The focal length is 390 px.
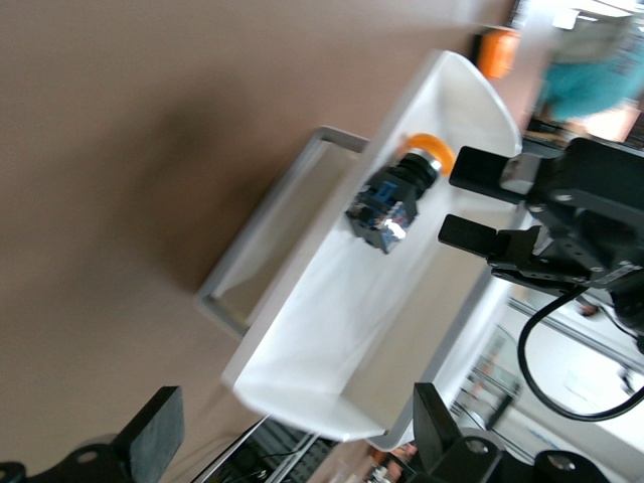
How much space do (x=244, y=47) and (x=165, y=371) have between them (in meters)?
0.40

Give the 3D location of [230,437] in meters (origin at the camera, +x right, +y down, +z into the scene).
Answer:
(-0.178, 0.361, 0.732)

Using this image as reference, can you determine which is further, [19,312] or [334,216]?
[19,312]

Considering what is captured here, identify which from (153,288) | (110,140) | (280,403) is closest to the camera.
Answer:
(280,403)

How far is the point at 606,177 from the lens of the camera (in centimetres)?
20.6

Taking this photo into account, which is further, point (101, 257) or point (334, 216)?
point (101, 257)

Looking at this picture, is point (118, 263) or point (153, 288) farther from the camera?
point (153, 288)

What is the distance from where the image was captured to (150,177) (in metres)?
0.37

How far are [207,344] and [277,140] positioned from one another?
0.985ft

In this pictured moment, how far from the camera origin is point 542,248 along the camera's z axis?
27.3 cm

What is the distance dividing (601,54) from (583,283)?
1.84m

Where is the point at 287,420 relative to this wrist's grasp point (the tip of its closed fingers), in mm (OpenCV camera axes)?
(-17, 64, 118)

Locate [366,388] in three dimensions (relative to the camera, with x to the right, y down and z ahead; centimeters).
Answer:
(4.1, 14.0, 38.0)

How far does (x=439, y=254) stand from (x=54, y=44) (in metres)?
0.36

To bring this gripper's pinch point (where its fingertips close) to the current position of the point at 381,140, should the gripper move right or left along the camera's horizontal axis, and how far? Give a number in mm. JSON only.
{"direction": "right", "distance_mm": 49}

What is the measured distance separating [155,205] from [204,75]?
13.4 centimetres

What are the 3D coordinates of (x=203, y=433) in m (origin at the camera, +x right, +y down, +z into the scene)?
(-0.204, 0.315, 0.651)

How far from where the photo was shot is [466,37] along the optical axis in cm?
74.7

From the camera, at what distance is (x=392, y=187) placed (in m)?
0.27

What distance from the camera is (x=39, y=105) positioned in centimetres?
27.7

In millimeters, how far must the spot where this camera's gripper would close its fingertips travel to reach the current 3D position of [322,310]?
159

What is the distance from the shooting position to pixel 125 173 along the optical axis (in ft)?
1.14

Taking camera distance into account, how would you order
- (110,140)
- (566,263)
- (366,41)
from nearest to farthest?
(566,263)
(110,140)
(366,41)

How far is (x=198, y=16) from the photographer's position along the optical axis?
33.6 centimetres

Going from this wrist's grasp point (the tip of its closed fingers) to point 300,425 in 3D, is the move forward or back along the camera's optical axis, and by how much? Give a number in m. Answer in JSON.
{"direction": "forward", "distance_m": 0.123}

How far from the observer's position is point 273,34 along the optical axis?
0.40 m

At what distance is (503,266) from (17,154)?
379 mm
